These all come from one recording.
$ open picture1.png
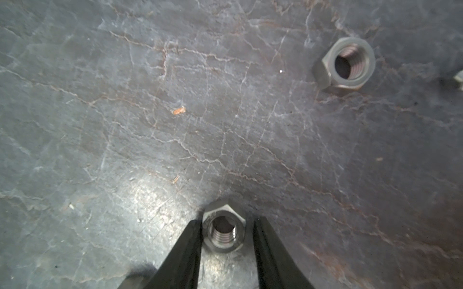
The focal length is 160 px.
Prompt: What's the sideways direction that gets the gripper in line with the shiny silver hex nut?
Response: right

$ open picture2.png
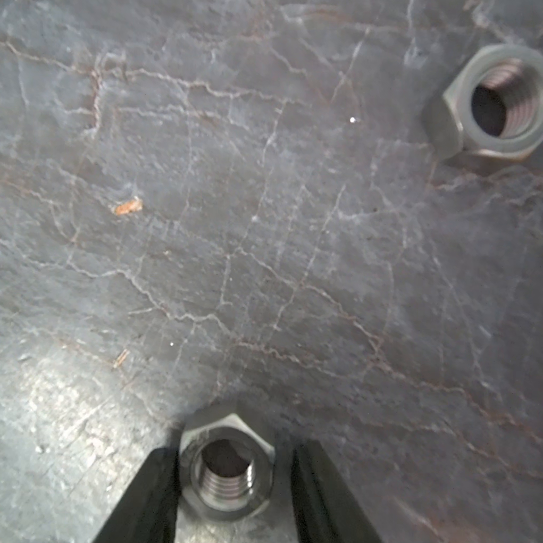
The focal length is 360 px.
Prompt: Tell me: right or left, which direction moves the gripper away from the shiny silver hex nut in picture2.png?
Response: left

